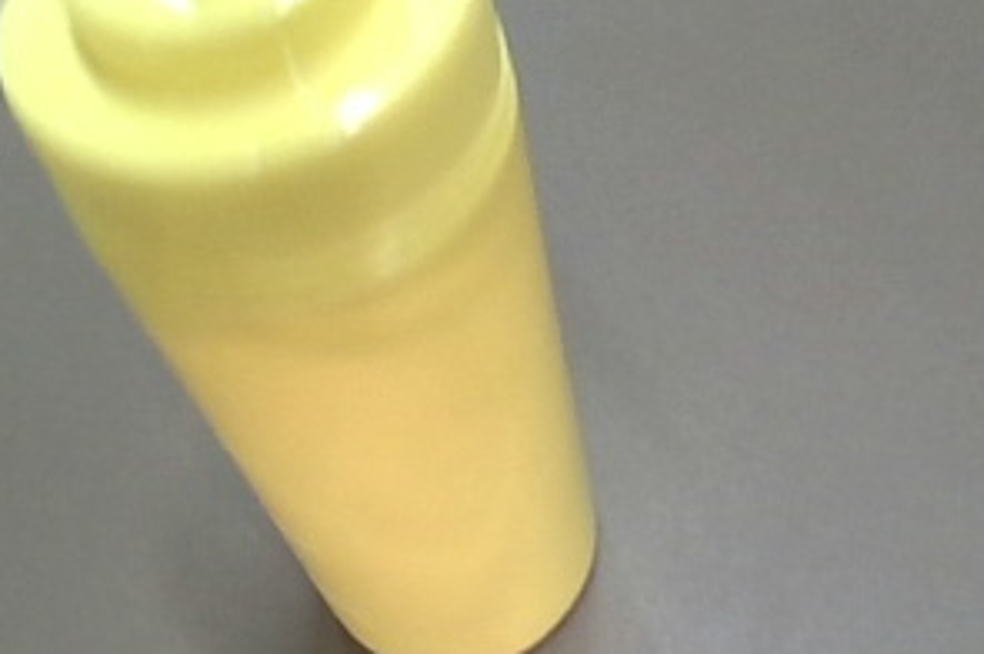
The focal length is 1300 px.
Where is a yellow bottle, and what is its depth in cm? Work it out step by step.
Location: (328, 288)
Edges: (52, 179), (524, 143)
Apparent size = √((524 − 52)² + (179 − 143)²) = 473 px
Real size ≈ 5.9 cm
Distance = focal length × real size ÷ apparent size = 1300 × 5.9 ÷ 473 = 16.2 cm
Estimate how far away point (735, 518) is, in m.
0.295
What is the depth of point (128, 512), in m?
0.312
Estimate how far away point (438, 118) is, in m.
0.153
